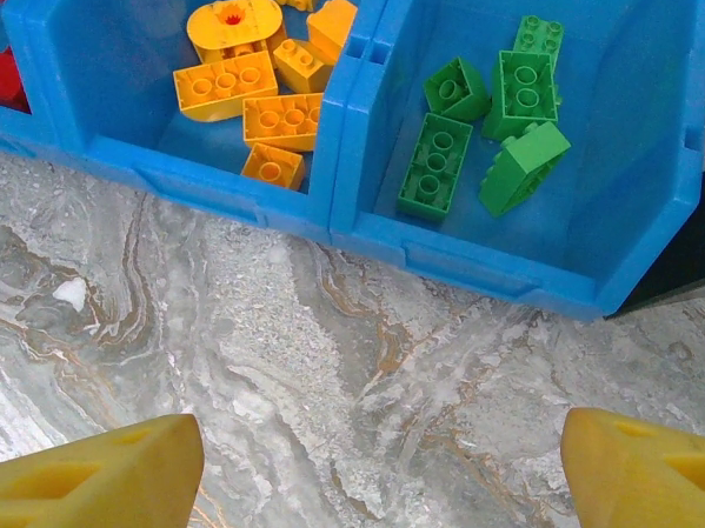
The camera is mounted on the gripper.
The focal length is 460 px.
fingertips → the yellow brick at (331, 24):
28.9cm
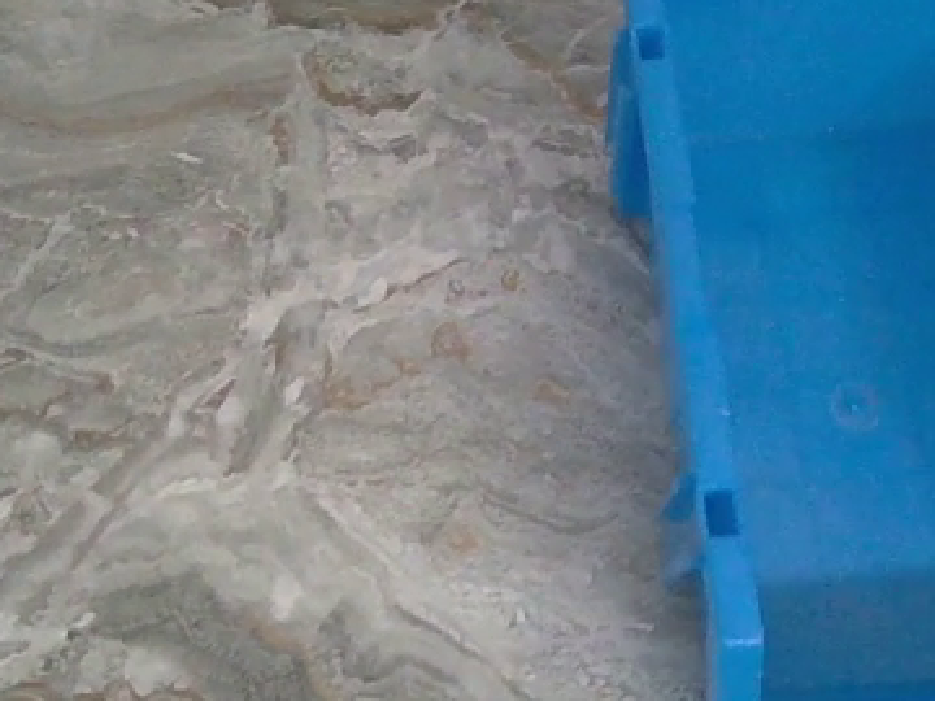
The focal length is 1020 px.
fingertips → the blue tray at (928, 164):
35.8cm
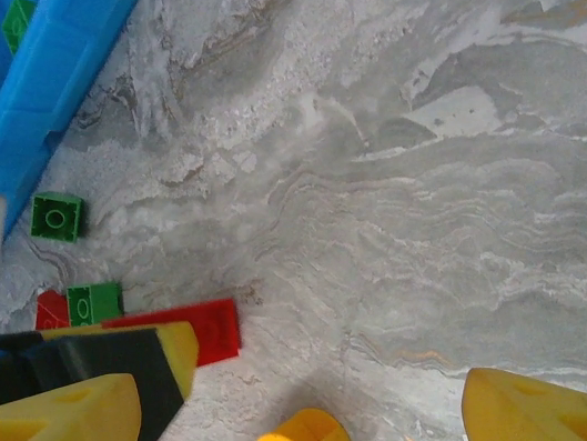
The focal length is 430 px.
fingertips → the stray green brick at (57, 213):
29.5cm
